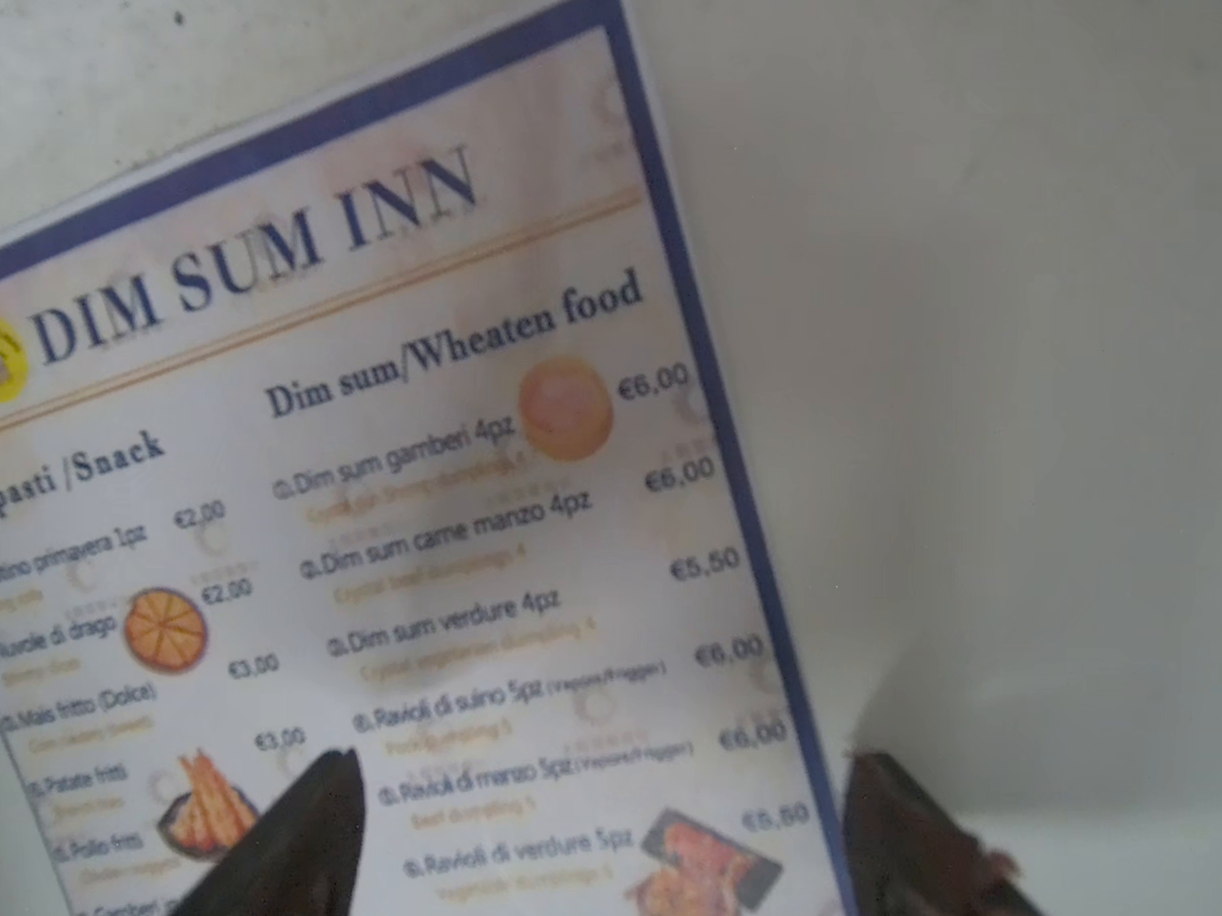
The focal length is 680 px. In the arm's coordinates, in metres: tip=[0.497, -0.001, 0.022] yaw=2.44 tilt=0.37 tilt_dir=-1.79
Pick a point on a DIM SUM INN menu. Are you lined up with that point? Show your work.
DIM SUM INN menu: pixel (307, 431)
Where the gripper would land: (618, 773)
Offset right in the picture ≈ -0.045 m
Offset up in the picture ≈ 0.046 m
Picture right, in the arm's axes = (cos(yaw), sin(yaw)) = (cos(2.44), sin(2.44)) = (-0.764, 0.645)
Picture up, in the arm's axes = (-sin(yaw), cos(yaw)) = (-0.645, -0.764)
Move = offset right * picture right + offset up * picture up = -0.045 * (-0.764, 0.645) + 0.046 * (-0.645, -0.764) = (0.005, -0.064) m
Target = tip + move = (0.497, -0.001) + (0.005, -0.064) = (0.502, -0.065) m
Length of the move = sqrt(0.005^2 + (-0.064)^2) = 0.064 m
Lined up (within 0.02 m)? 0.064 >= 0.02, so no
